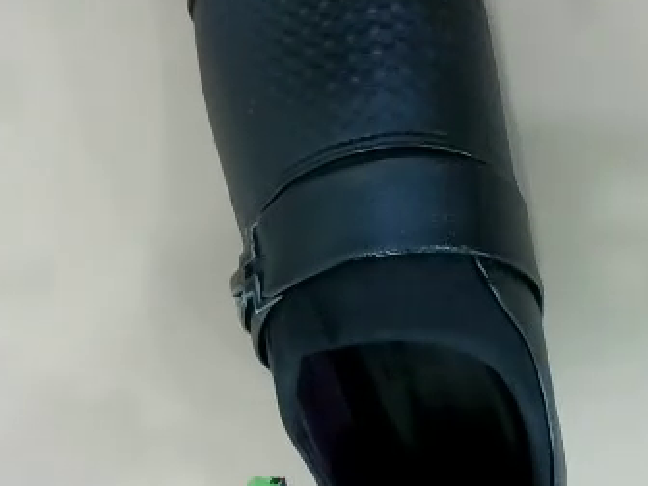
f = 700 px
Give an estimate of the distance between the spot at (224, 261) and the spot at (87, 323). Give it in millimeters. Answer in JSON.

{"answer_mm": 70}

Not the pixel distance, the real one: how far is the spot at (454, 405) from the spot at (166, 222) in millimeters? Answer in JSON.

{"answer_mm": 135}

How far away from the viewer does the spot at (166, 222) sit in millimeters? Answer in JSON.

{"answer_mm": 250}

